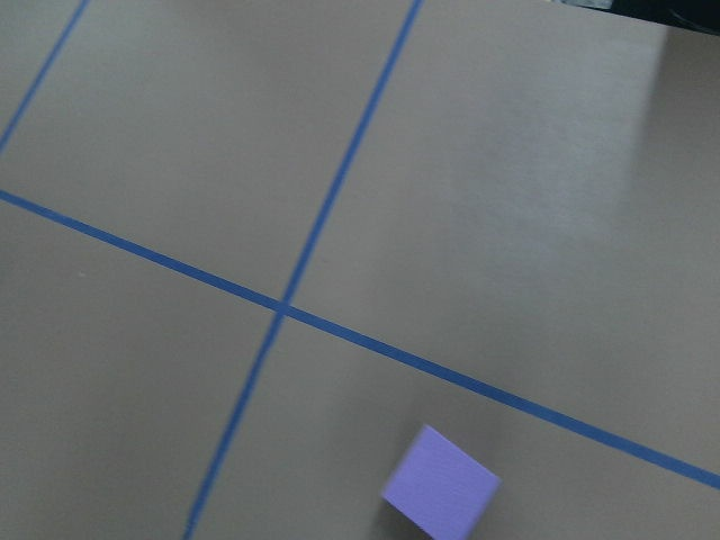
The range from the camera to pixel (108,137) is 57.3 cm.
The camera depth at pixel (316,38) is 56.5 cm.
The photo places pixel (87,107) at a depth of 59.0 cm.
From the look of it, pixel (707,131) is 46.7 cm from the camera.
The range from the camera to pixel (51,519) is 46.3 cm.
